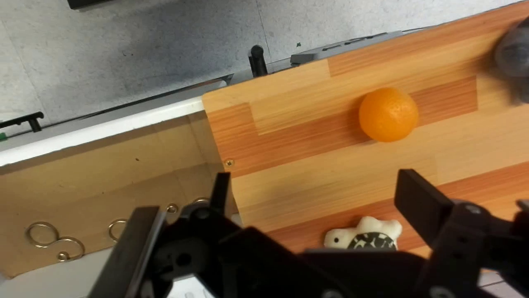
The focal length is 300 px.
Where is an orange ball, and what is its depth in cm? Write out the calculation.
Pixel: (388, 114)
Endpoints: (388, 87), (388, 141)
Apparent size = 141 - 87 = 54 px
True size: about 4.1 cm
Distance = focal length * true size / apparent size = 300 * 4.1 / 54 = 22.8 cm
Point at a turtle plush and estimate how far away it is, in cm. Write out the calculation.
Pixel: (375, 234)
Endpoints: (327, 232), (400, 233)
Apparent size = sqrt((400 - 327)^2 + (233 - 232)^2) = 73 px
True size: about 6.5 cm
Distance = focal length * true size / apparent size = 300 * 6.5 / 73 = 26.7 cm
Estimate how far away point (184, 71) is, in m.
0.81
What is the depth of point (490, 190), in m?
0.29
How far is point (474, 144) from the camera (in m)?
0.28
